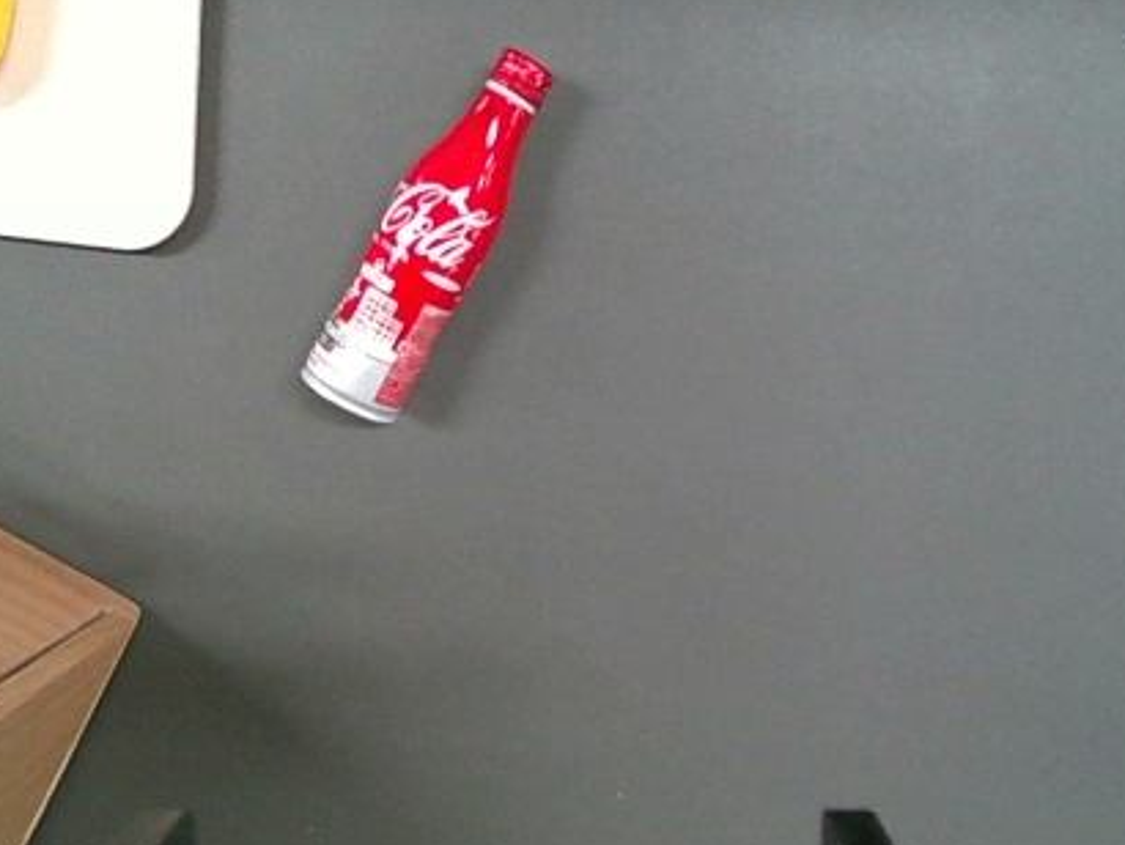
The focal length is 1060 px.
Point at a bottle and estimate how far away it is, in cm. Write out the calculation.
Position in the image: (432, 240)
Opposite edges: (343, 408), (528, 56)
Size in pixels = sqrt((528 - 343)**2 + (408 - 56)**2) = 398 px
Physical size ~ 18.7 cm
Distance from the camera = focal length * physical size / size in pixels = 1060 * 18.7 / 398 = 49.8 cm
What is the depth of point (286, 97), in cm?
53.3
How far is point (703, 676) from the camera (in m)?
0.58
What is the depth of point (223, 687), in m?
0.59
